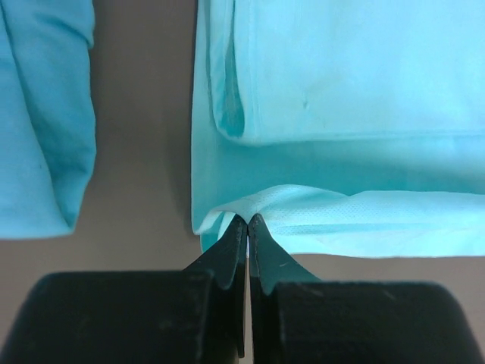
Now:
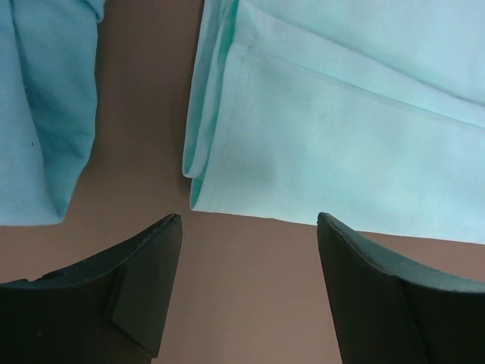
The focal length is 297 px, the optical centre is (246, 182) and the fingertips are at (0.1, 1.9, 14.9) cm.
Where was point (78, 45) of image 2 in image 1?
[73, 72]
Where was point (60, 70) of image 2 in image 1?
[59, 96]
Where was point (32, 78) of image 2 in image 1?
[35, 105]
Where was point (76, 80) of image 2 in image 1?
[75, 104]
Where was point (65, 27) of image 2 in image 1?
[60, 57]
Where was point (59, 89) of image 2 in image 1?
[60, 113]
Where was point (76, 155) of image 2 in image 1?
[80, 170]
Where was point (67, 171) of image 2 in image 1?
[73, 185]
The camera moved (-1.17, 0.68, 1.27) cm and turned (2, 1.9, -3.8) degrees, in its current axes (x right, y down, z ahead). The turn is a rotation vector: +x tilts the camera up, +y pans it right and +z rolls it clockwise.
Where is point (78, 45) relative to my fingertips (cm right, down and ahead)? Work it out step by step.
Same point in image 1: (73, 72)
Lens distortion: small
With the camera's turn undone = (73, 72) rotated by (-2, -1.9, 3.8) degrees = (69, 70)
Disparity in y = 70 − 45 = 25 px
Pixels from centre = 70 − 182 = -112 px
Depth = (focal length × move down − pixels from centre × move ahead) ÷ disparity = (297 × 0.68 − (-112) × 1.27) ÷ 25 = (201.96 − (-142.24)) ÷ 25 = 344.2 ÷ 25 = 13.8 cm
Right of the camera = (x − centre x) × depth ÷ focal length = (78 − 246) × 13.8 ÷ 297 = -7.8 cm
Down from the camera = (y − centre y) × depth ÷ focal length = (45 − 182) × 13.8 ÷ 297 = -6.4 cm
Offset = (right, down, depth) − fingertips = (-7.8, -6.4, 13.8) − (0.1, 1.9, 14.9) = (-7.9, -8.3, -1.1) cm
Between the fingers? no
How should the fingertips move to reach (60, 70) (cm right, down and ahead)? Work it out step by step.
Same point in image 1: (59, 96)
Lens distortion: small
With the camera's turn undone = (59, 96) rotated by (-2, -1.9, 3.8) degrees = (53, 93)
Disparity in y = 93 − 70 = 23 px
Pixels from centre = 93 − 182 = -89 px
Depth = (focal length × move down − pixels from centre × move ahead) ÷ disparity = (297 × 0.68 − (-89) × 1.27) ÷ 23 = (201.96 − (-113.03)) ÷ 23 = 314.99 ÷ 23 = 13.7 cm
Right of the camera ≈ -8.7 cm
Down from the camera ≈ -5.3 cm
Offset = (right, down, depth) − fingertips = (-8.7, -5.3, 13.7) − (0.1, 1.9, 14.9) = (-8.8, -7.2, -1.2) cm
Between the fingers? no
